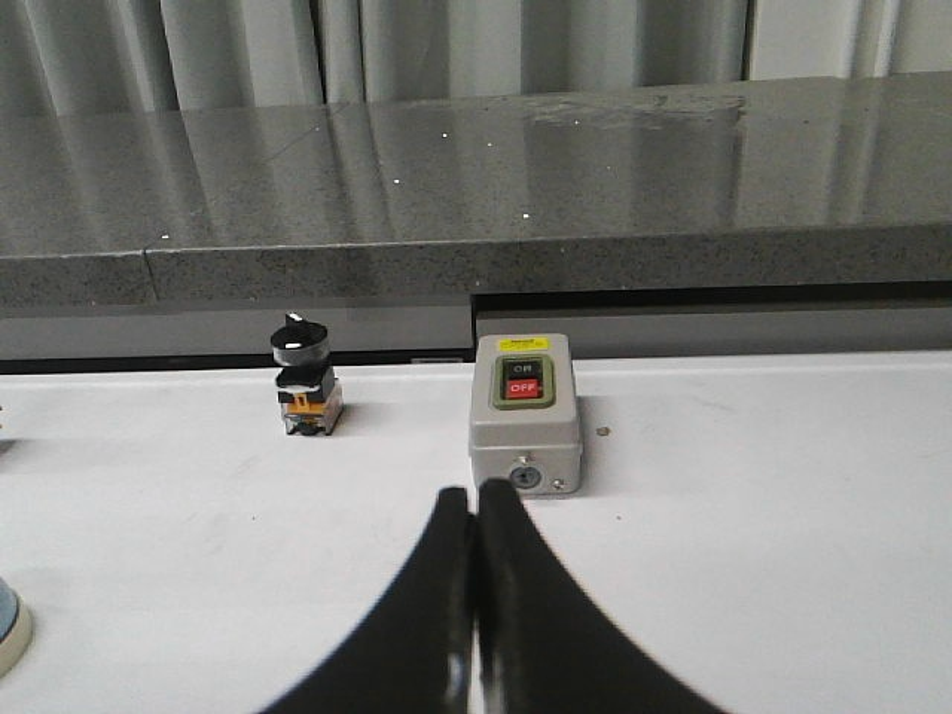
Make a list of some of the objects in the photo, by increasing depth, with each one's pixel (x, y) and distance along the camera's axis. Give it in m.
1. gray box with red switch: [525, 432], 0.375 m
2. black and orange figurine: [310, 393], 0.447 m

